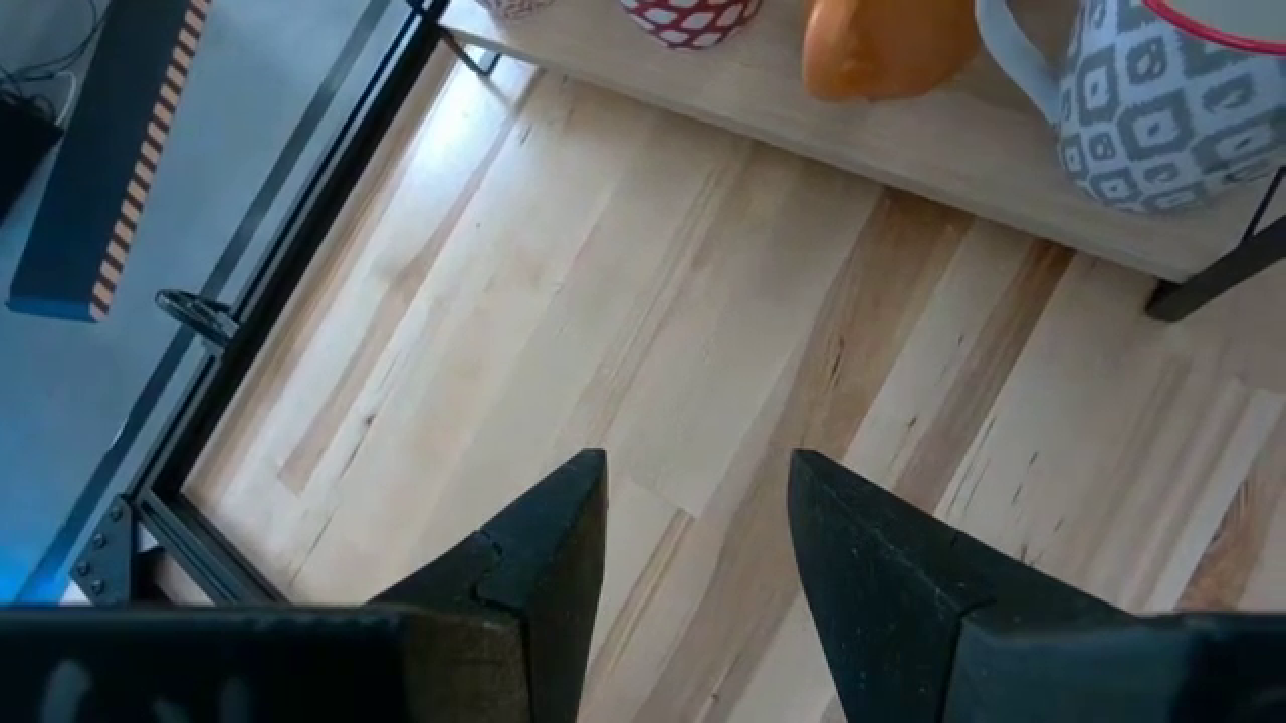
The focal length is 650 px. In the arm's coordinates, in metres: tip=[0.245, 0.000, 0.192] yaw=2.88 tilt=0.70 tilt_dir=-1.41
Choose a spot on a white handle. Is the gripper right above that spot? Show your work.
White handle: at (1015, 53)
Going straight down, the gripper lands at: (821, 527)
Error right in the picture ≈ 0.083 m
Error up in the picture ≈ 0.146 m
Picture right, in the arm's axes = (cos(yaw), sin(yaw)) = (cos(2.88), sin(2.88)) = (-0.966, 0.259)
Picture up, in the arm's axes = (-sin(yaw), cos(yaw)) = (-0.259, -0.966)
Move = error right * picture right + error up * picture up = 0.083 * (-0.966, 0.259) + 0.146 * (-0.259, -0.966) = (-0.118, -0.120) m
Target = tip + move = (0.245, 0.000) + (-0.118, -0.120) = (0.127, -0.120) m
Distance to move = sqrt((-0.118)^2 + (-0.120)^2) = 0.168 m
Lined up (within 0.02 m)? 0.168 >= 0.02, so no
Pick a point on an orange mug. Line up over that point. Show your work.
Orange mug: at (887, 47)
Going straight down, the gripper lands at: (821, 527)
Error right in the picture ≈ 0.045 m
Error up in the picture ≈ 0.162 m
Picture right, in the arm's axes = (cos(yaw), sin(yaw)) = (cos(2.88), sin(2.88)) = (-0.966, 0.259)
Picture up, in the arm's axes = (-sin(yaw), cos(yaw)) = (-0.259, -0.966)
Move = error right * picture right + error up * picture up = 0.045 * (-0.966, 0.259) + 0.162 * (-0.259, -0.966) = (-0.085, -0.145) m
Target = tip + move = (0.245, 0.000) + (-0.085, -0.145) = (0.160, -0.145) m
Distance to move = sqrt((-0.085)^2 + (-0.145)^2) = 0.168 m
Already lined up (within 0.02 m)? 0.168 >= 0.02, so no
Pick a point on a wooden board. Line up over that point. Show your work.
Wooden board: at (957, 143)
Going straight down, the gripper lands at: (821, 527)
Error right in the picture ≈ 0.071 m
Error up in the picture ≈ 0.152 m
Picture right, in the arm's axes = (cos(yaw), sin(yaw)) = (cos(2.88), sin(2.88)) = (-0.966, 0.259)
Picture up, in the arm's axes = (-sin(yaw), cos(yaw)) = (-0.259, -0.966)
Move = error right * picture right + error up * picture up = 0.071 * (-0.966, 0.259) + 0.152 * (-0.259, -0.966) = (-0.108, -0.128) m
Target = tip + move = (0.245, 0.000) + (-0.108, -0.128) = (0.137, -0.128) m
Distance to move = sqrt((-0.108)^2 + (-0.128)^2) = 0.167 m
Already lined up (within 0.02 m)? 0.167 >= 0.02, so no
